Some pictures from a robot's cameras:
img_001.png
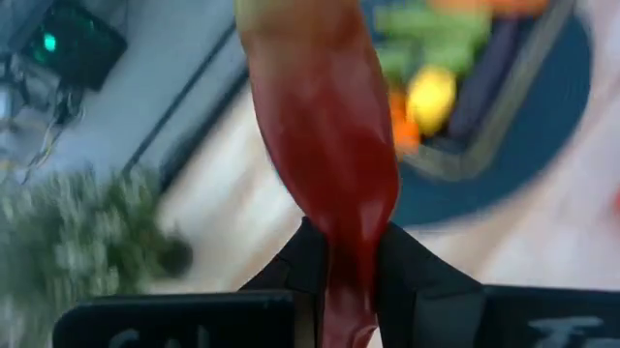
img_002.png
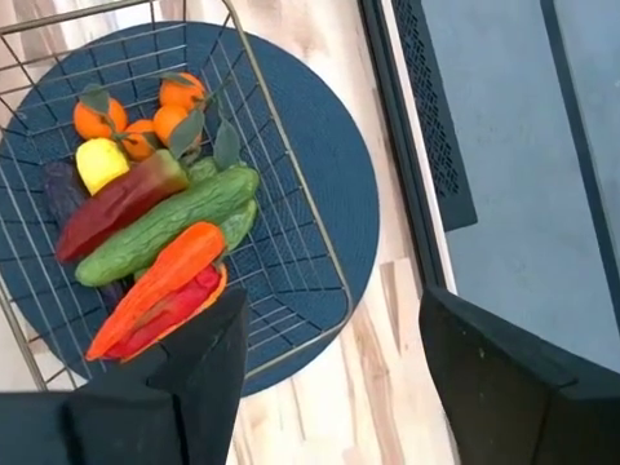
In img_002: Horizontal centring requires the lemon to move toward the right.
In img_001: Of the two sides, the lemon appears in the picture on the right.
